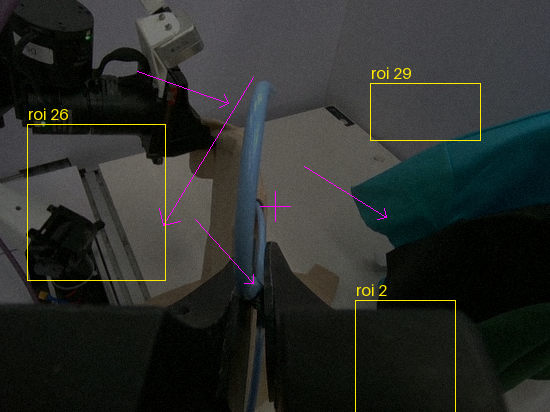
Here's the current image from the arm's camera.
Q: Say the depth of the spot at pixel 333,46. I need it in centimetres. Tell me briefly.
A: The depth of the spot at pixel 333,46 is 94.9cm.
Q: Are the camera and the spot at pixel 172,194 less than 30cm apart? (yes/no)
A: no
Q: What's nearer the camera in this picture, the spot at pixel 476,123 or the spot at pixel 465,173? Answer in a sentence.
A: For the spot at pixel 476,123 versus the spot at pixel 465,173, closer to the camera is the spot at pixel 465,173.
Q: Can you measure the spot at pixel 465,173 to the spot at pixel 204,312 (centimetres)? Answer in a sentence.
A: From the spot at pixel 465,173 to the spot at pixel 204,312 it is 37.5cm.
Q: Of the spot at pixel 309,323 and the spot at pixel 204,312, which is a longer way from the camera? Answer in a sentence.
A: Between the spot at pixel 309,323 and the spot at pixel 204,312, the more distant from the lens is the spot at pixel 204,312.
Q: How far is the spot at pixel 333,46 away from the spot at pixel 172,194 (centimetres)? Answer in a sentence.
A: From the spot at pixel 333,46 to the spot at pixel 172,194 it is 62.0cm.
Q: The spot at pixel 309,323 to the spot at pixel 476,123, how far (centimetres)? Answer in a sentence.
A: The straight-line distance between the spot at pixel 309,323 and the spot at pixel 476,123 is 83.2cm.
